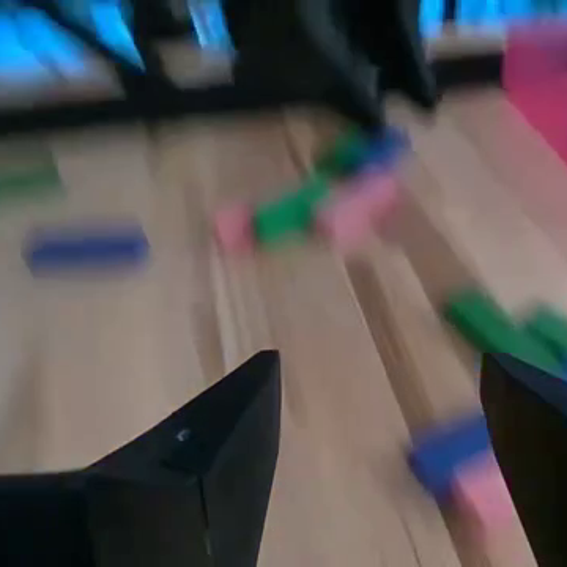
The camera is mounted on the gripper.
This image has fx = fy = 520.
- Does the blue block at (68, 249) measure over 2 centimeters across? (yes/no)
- Yes.
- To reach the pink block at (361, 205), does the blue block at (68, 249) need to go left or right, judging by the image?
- Right.
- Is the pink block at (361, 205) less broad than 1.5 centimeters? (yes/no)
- No.
